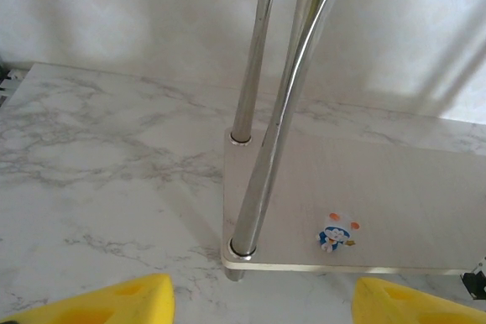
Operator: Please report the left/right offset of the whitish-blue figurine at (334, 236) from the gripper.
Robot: 7.0cm to the right
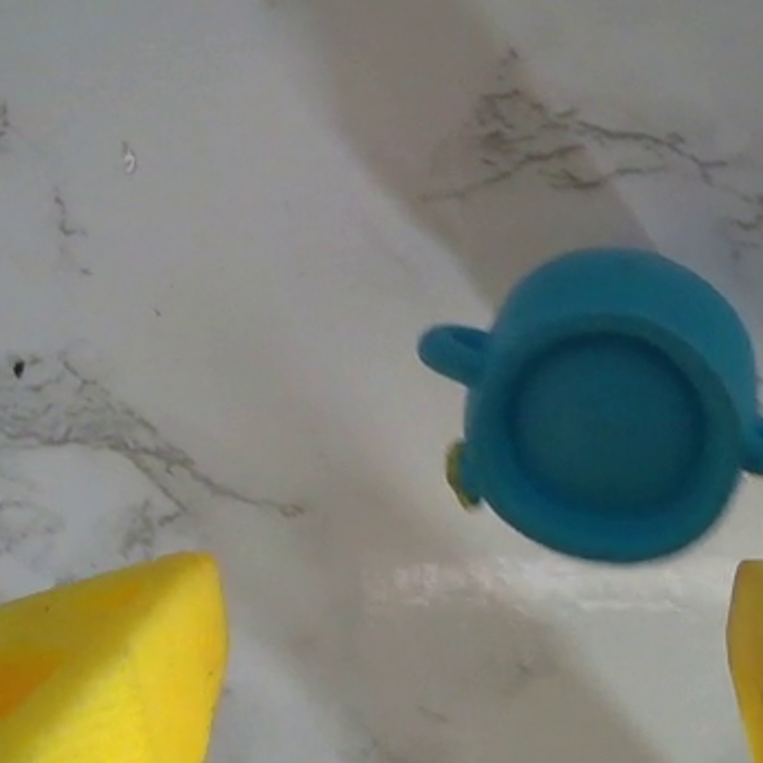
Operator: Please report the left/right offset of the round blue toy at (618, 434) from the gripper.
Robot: 1.2cm to the right
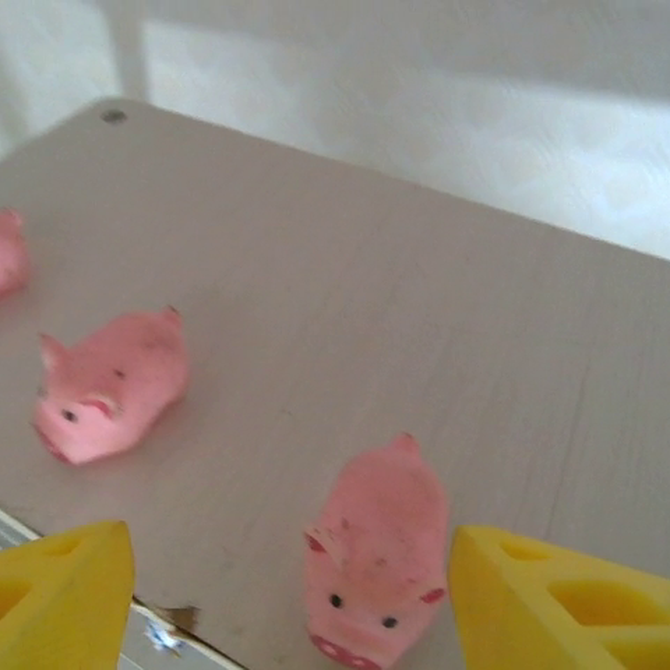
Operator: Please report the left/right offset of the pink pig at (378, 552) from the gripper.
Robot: 1.9cm to the right
